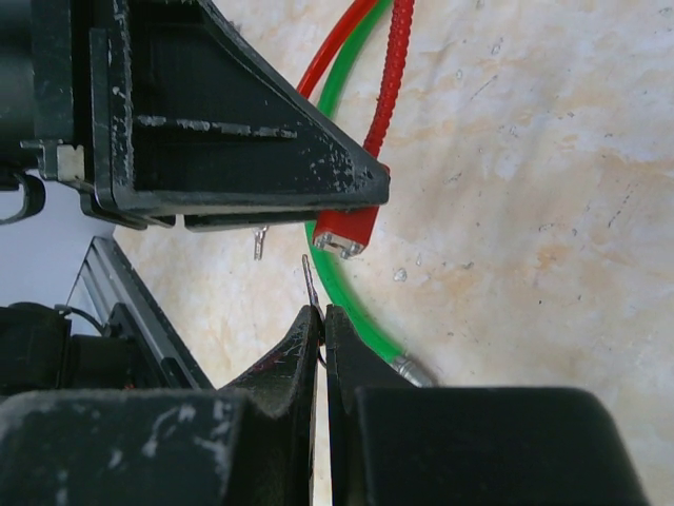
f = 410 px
Comparing point <438, 441> and point <605, 78>, the more distant object is point <605, 78>.
Point <150, 35> is at a depth of 124 millimetres.
distance from point <605, 78> to point <594, 82> is roughly 4 millimetres
Point <438, 441> and point <645, 97> sit about 216 millimetres from each other.
The depth of point <323, 244> is 151 millimetres.
